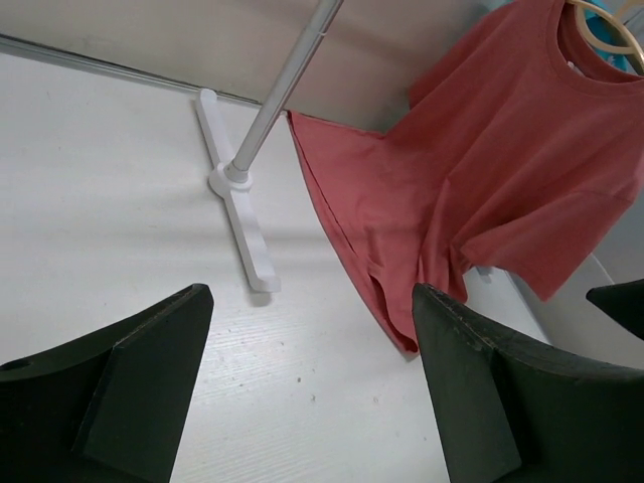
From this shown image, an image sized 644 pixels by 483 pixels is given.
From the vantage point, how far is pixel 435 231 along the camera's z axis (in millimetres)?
701

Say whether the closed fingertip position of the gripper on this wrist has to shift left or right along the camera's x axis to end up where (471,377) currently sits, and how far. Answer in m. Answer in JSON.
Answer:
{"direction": "right", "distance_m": 0.040}

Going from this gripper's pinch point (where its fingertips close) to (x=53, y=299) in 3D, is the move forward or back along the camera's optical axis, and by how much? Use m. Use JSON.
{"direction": "forward", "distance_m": 0.227}

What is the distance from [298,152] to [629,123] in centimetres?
48.9

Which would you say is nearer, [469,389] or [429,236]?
[469,389]

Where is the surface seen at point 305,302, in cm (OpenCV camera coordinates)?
(-2.6, 7.4, 52.8)

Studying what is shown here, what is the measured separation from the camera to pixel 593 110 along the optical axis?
545 mm

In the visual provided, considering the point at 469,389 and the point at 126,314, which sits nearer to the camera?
the point at 469,389

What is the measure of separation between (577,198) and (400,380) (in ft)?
1.144

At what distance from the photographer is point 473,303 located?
0.724 m

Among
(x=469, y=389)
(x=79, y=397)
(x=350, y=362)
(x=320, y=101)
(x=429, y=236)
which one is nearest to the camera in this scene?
(x=79, y=397)

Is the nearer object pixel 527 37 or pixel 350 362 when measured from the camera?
pixel 350 362

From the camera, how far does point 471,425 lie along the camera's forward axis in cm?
9.0

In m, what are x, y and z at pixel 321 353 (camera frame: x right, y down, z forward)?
(-0.004, 0.134, 0.497)

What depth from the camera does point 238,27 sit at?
634mm

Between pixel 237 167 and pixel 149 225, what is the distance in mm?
139

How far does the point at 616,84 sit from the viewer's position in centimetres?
52.6

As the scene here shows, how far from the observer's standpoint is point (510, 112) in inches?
25.33

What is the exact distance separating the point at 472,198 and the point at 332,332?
1.162 ft

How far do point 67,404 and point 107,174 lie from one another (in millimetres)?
487

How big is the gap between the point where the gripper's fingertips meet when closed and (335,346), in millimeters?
382

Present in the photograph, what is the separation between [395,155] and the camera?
0.841m

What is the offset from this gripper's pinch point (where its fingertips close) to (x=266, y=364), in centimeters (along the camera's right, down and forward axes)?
(-6.1, 11.8, 30.0)

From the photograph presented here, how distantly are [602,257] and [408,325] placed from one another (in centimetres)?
45.1

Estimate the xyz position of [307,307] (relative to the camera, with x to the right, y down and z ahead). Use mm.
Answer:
(-23, 80, 525)

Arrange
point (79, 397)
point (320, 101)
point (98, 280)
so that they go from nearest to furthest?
point (79, 397) < point (98, 280) < point (320, 101)

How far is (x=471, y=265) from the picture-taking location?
2.288 ft
